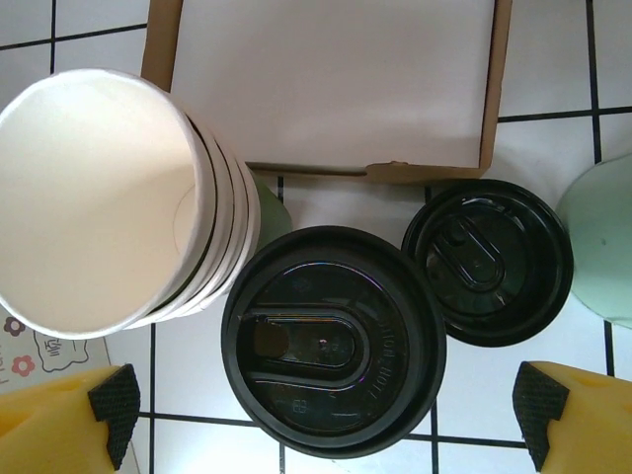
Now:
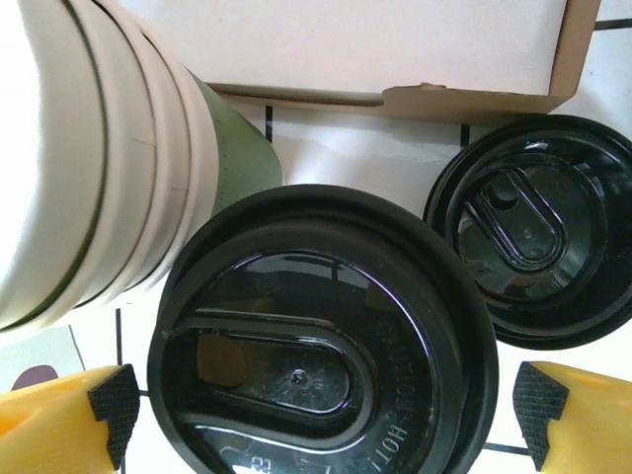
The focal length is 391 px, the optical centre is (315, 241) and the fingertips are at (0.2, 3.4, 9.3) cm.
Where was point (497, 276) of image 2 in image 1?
[457, 296]
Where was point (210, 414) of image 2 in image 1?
[265, 372]
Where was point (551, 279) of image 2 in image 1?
[497, 297]
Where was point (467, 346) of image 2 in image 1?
[427, 324]
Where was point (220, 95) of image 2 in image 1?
[252, 170]
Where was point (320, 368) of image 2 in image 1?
[336, 337]
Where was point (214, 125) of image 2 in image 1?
[257, 190]
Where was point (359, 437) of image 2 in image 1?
[361, 377]
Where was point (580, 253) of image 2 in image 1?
[517, 277]
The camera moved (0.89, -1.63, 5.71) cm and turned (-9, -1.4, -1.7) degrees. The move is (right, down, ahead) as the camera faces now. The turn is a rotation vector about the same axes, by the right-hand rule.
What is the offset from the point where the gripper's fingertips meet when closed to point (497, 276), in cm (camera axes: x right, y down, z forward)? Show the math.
In image 1: (457, 296)
Lens distortion: small
Without the rotation = (457, 296) rotated by (9, 1.4, 1.7) degrees = (466, 239)
Shift in y = 239 − 276 = -37 px
Pixels from centre = 239 − 241 = -2 px
Depth = (focal length × move down − pixels from centre × move ahead) ÷ shift = (391 × (-1.63) − (-2) × 5.71) ÷ (-37) = (-637.33 − (-11.42)) ÷ (-37) = -625.91 ÷ (-37) = 16.9 cm
Right of the camera = (x − centre x) × depth ÷ focal length = (497 − 315) × 16.9 ÷ 391 = 7.9 cm
Down from the camera = (y − centre y) × depth ÷ focal length = (276 − 241) × 16.9 ÷ 391 = 1.5 cm
From the fingertips = (right, down, depth) − fingertips = (7.9, 1.5, 16.9) − (0.2, 3.4, 9.3) = (7.7, -1.9, 7.6) cm
Would closing now pinch that exact spot? no
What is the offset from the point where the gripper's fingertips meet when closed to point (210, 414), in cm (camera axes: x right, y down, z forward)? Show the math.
In image 1: (265, 372)
Lens distortion: small
Without the rotation = (265, 372) rotated by (9, 1.4, 1.7) degrees = (274, 305)
Shift in y = 305 − 414 = -109 px
Pixels from centre = 305 − 241 = 64 px
Depth = (focal length × move down − pixels from centre × move ahead) ÷ shift = (391 × (-1.63) − 64 × 5.71) ÷ (-109) = (-637.33 − 365.44) ÷ (-109) = -1002.77 ÷ (-109) = 9.2 cm
Right of the camera = (x − centre x) × depth ÷ focal length = (210 − 315) × 9.2 ÷ 391 = -2.5 cm
Down from the camera = (y − centre y) × depth ÷ focal length = (414 − 241) × 9.2 ÷ 391 = 4.1 cm
From the fingertips = (right, down, depth) − fingertips = (-2.5, 4.1, 9.2) − (0.2, 3.4, 9.3) = (-2.7, 0.7, -0.1) cm
Would closing now pinch that exact spot? maybe
